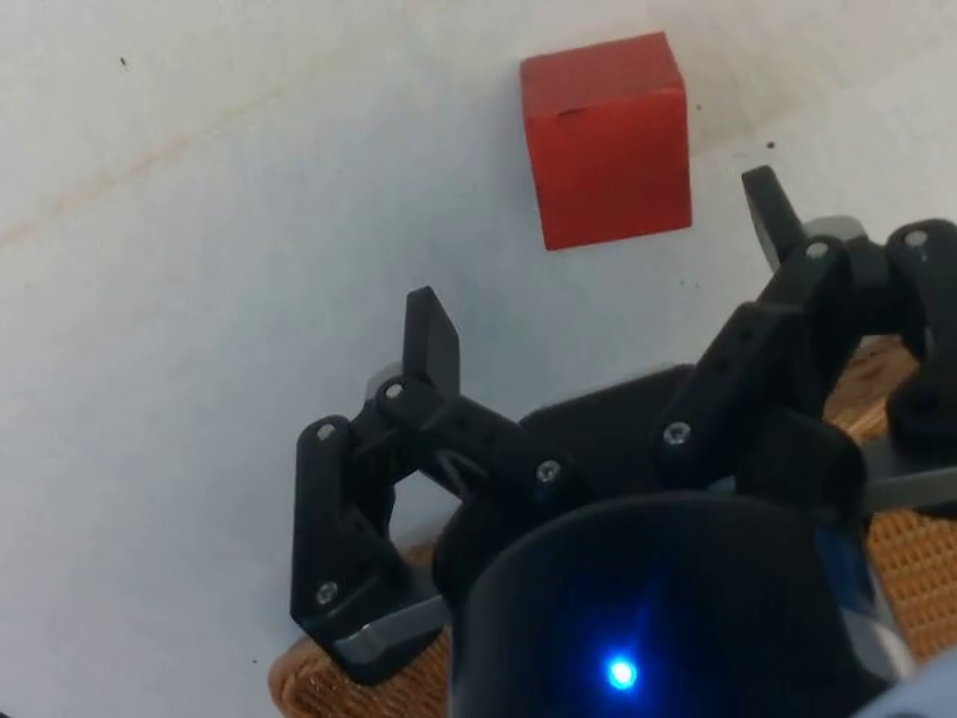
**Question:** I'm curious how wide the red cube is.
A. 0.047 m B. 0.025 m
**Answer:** A. 0.047 m

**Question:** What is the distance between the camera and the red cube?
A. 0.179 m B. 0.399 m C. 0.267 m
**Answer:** C. 0.267 m

